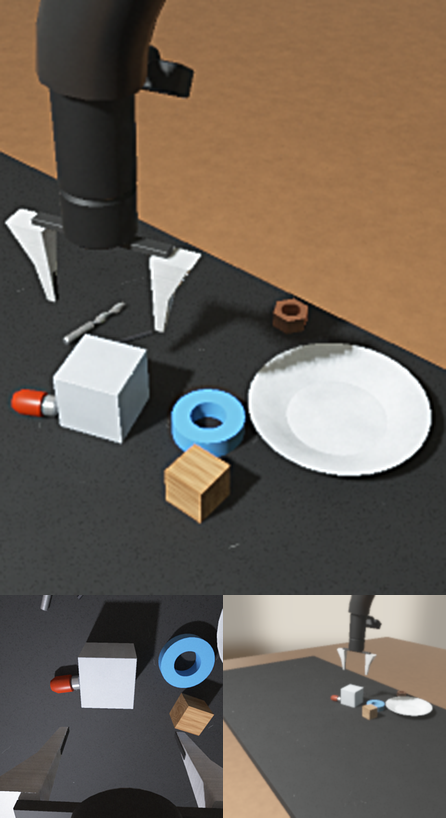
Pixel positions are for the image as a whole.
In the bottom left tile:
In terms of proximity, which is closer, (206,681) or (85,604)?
(85,604)

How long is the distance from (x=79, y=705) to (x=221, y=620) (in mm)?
209

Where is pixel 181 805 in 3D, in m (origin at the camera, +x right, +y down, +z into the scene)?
(0.140, 0.198, 0.426)

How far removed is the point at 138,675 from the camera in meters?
0.29

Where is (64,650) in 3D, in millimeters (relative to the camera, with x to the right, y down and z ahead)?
(-60, -72, 273)

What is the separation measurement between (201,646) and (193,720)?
93 mm

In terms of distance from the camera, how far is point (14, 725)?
1.104ft

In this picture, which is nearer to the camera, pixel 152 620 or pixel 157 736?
pixel 152 620

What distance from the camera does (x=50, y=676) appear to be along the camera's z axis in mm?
292

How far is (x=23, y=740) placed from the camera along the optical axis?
13.85 inches

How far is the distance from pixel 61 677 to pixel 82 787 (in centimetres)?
23.4

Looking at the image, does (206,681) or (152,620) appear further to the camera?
(206,681)

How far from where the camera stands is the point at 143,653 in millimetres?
271

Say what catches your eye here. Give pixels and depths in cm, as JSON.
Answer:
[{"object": "cube", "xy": [107, 675], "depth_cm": 22.4}, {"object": "plug", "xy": [65, 683], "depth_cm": 27.3}]

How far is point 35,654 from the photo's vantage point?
10.89 inches

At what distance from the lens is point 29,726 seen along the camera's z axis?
337 mm

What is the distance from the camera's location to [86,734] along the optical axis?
13.46 inches

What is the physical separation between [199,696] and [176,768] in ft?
0.47
